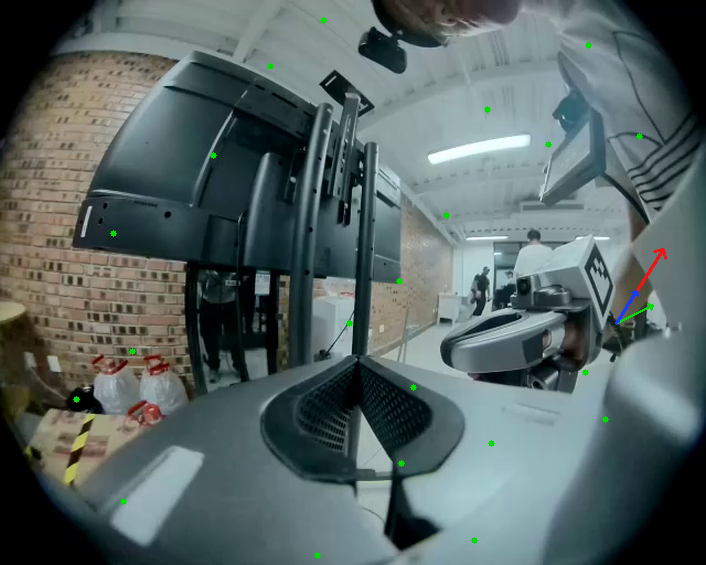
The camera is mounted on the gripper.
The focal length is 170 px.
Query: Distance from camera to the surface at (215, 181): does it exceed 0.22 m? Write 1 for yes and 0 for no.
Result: 1
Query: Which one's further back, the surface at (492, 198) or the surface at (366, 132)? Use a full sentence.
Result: Checking the surface at (492, 198) against the surface at (366, 132), the farther from the camera turns out to be the surface at (492, 198).
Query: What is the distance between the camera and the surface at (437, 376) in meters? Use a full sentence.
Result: The scene depth at the surface at (437, 376) is 0.07 m.
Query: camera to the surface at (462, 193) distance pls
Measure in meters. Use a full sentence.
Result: From where the picture was taken, the surface at (462, 193) is about 2.39 m away.
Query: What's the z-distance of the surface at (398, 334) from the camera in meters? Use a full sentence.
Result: From where the picture was taken, the surface at (398, 334) is about 2.09 m away.
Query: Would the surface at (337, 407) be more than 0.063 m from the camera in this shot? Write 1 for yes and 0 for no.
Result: 1
